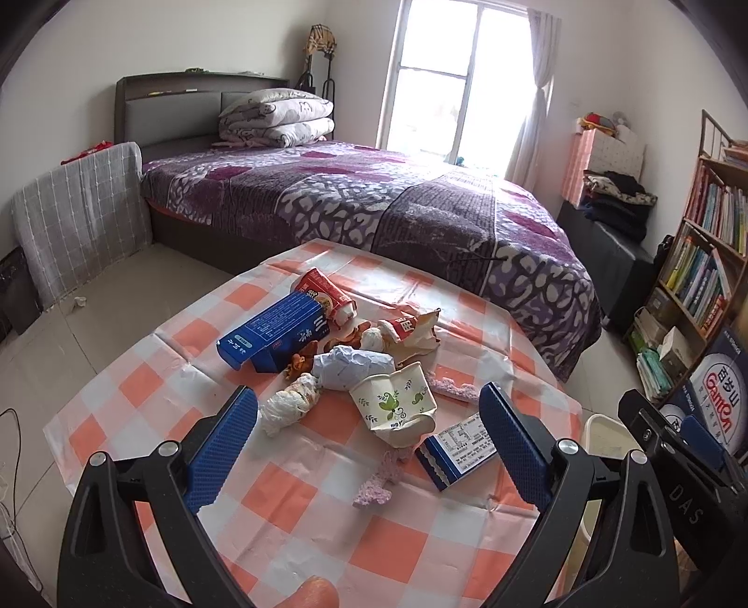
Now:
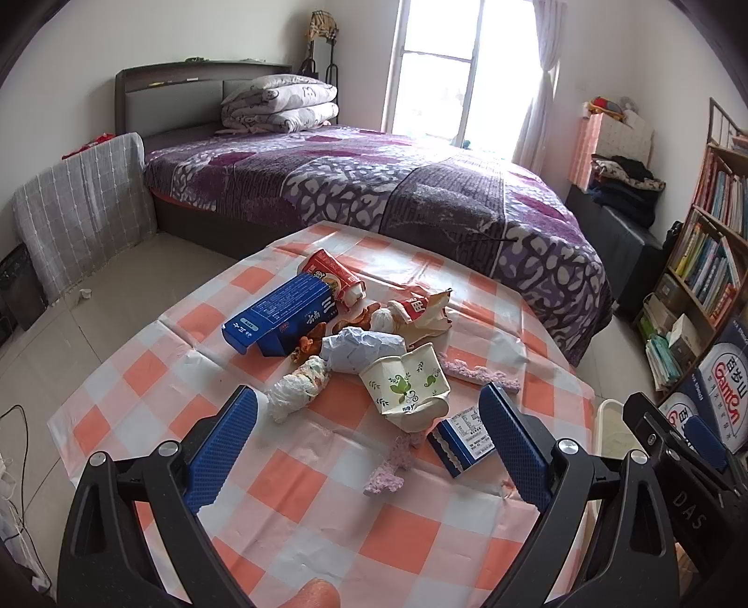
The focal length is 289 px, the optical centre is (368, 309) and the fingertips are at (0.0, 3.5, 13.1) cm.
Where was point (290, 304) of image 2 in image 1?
[283, 322]
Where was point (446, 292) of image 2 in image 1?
[435, 311]
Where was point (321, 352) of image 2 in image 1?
[312, 369]
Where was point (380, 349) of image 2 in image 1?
[369, 367]
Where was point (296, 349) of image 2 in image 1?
[288, 366]
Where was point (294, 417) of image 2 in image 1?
[286, 432]
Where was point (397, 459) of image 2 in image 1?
[385, 473]
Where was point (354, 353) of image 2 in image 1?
[344, 371]
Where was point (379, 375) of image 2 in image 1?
[368, 392]
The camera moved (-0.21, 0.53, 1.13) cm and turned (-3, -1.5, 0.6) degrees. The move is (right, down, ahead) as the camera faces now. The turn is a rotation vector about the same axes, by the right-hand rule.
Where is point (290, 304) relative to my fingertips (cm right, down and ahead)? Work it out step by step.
Same point in image 1: (283, 322)
Lens distortion: small
Corrected for the turn = (283, 322) rotated by (3, 1.5, -0.6) degrees = (291, 308)
Parallax in y = 308 - 304 = 4 px, too small to triangulate
Depth ≈ 34.8 cm
Right of the camera ≈ -9.6 cm
Down from the camera ≈ -0.6 cm
From the fingertips = (right, down, depth) - fingertips = (-9.6, -0.6, 34.8) - (0.0, 3.5, 13.1) = (-9.6, -4.1, 21.7) cm
Would closing now pinch that exact spot? no
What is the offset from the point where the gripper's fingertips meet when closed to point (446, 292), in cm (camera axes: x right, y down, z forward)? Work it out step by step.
Same point in image 1: (435, 311)
Lens distortion: small
Corrected for the turn = (435, 311) rotated by (3, 1.5, -0.6) degrees = (443, 295)
Parallax in x = 443 - 446 = -3 px, too small to triangulate
Depth ≈ 36.1 cm
Right of the camera ≈ 10.1 cm
Down from the camera ≈ -2.3 cm
From the fingertips = (right, down, depth) - fingertips = (10.1, -2.3, 36.1) - (0.0, 3.5, 13.1) = (10.1, -5.8, 23.0) cm
Would closing now pinch that exact spot? no
